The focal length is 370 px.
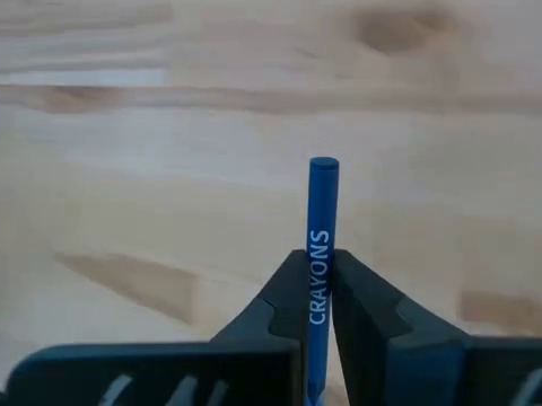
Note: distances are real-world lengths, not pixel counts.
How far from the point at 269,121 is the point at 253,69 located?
0.024m

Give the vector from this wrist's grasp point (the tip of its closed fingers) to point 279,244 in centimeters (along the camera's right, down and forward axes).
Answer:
(-1.2, 0.0, 6.2)

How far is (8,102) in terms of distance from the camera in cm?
24.0

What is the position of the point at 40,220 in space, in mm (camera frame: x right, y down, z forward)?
(-149, 11, 242)

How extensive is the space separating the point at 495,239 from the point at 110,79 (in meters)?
0.201

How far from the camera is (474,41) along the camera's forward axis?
5.02 inches

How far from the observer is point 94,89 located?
207 mm

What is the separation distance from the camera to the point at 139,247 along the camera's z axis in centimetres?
20.8

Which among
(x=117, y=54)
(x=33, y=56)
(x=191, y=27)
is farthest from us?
(x=33, y=56)

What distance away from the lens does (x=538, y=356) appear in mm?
34

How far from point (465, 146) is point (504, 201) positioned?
2.5cm

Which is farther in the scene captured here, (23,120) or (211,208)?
(23,120)

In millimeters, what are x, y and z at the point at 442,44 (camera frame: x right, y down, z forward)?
(63, -59, 132)

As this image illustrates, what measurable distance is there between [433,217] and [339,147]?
0.047 m

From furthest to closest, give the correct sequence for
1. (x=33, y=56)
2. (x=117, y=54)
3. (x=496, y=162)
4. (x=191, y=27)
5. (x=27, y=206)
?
(x=27, y=206) → (x=33, y=56) → (x=117, y=54) → (x=191, y=27) → (x=496, y=162)

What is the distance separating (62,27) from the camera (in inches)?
8.31

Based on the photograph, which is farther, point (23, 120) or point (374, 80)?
point (23, 120)

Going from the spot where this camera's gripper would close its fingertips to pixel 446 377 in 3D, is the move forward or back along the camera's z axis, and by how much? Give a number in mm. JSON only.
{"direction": "back", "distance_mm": 68}

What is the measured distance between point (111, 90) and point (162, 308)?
12.3cm

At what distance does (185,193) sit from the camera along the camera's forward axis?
19.0 cm

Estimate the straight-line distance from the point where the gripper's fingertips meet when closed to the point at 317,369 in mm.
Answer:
31

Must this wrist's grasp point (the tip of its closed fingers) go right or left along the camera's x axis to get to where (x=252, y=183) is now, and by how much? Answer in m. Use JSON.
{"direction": "left", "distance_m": 0.024}

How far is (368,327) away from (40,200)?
240mm

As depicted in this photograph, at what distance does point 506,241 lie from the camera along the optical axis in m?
0.131

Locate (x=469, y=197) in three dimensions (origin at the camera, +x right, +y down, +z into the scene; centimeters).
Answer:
(7.5, -0.2, 13.5)

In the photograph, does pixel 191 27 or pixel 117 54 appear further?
pixel 117 54

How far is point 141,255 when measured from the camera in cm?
20.8
